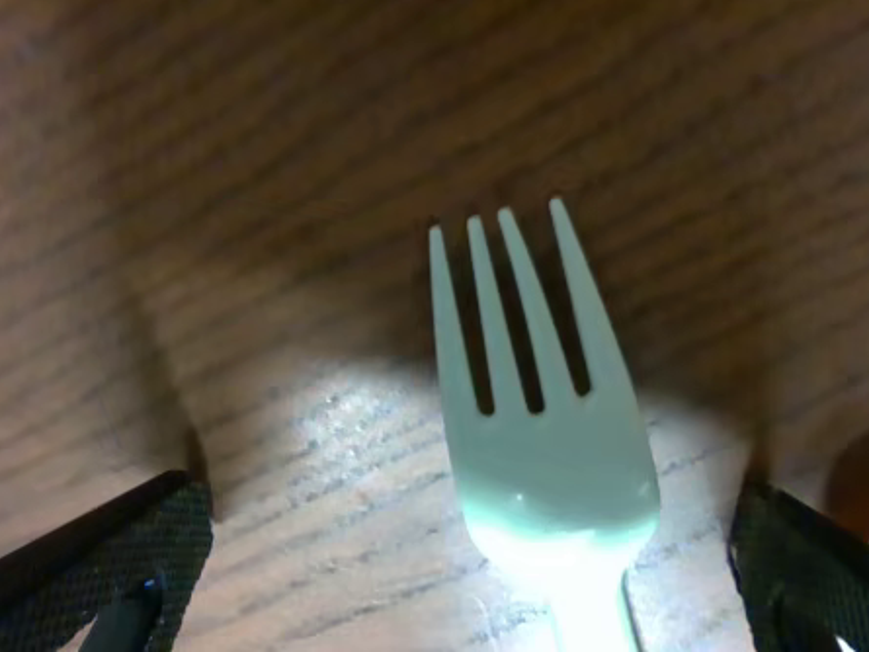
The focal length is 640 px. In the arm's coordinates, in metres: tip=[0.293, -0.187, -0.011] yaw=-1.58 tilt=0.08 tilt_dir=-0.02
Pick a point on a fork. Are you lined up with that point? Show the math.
Fork: at (553, 467)
Spot straight below the gripper: (465, 517)
Offset right in the picture ≈ 0.011 m
Offset up in the picture ≈ 0.017 m
Picture right, in the arm's axes = (cos(yaw), sin(yaw)) = (cos(-1.58), sin(-1.58)) = (-0.009, -1.000)
Picture up, in the arm's axes = (-sin(yaw), cos(yaw)) = (1.000, -0.009)
Move = offset right × picture right + offset up × picture up = 0.011 × (-0.009, -1.000) + 0.017 × (1.000, -0.009) = (0.017, -0.011) m
Goal = tip + move = (0.293, -0.187) + (0.017, -0.011) = (0.310, -0.198) m
Length of the move = √(0.017² + (-0.011)²) = 0.02025 m
Lined up (within 0.02 m)? 0.02025 ≥ 0.02, so no
